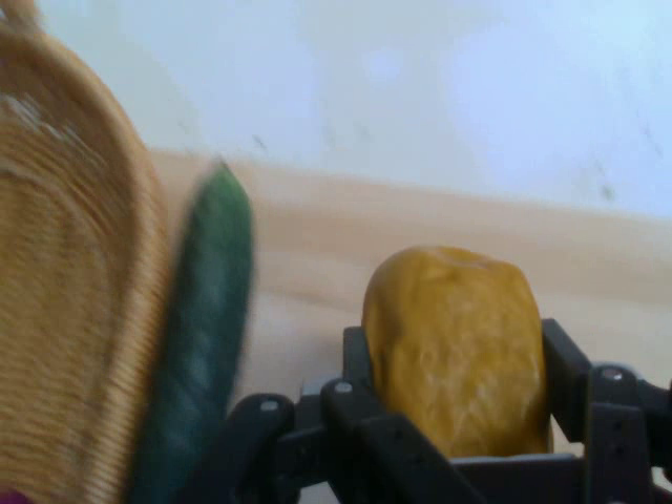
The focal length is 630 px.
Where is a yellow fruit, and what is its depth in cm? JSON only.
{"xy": [457, 348], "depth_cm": 15.4}
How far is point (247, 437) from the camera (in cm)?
12.1
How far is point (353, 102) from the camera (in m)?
0.36
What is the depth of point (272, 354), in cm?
30.4
